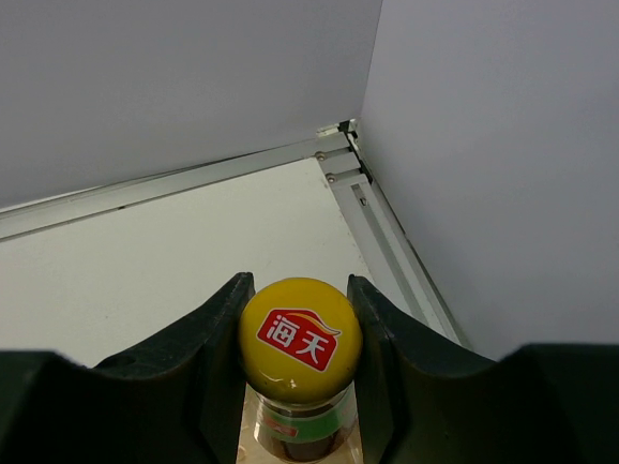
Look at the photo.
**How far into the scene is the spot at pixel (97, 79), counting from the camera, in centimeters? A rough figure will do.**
Roughly 31 cm from the viewpoint.

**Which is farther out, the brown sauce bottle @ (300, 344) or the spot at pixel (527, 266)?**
The spot at pixel (527, 266) is deeper.

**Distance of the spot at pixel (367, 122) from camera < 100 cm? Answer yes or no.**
yes

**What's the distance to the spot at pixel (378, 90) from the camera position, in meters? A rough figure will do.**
Around 0.40 m.

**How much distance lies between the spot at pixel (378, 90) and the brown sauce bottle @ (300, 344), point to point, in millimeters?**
About 343 mm apart.

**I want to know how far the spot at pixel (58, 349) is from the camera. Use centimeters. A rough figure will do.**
It's roughly 31 cm from the lens.

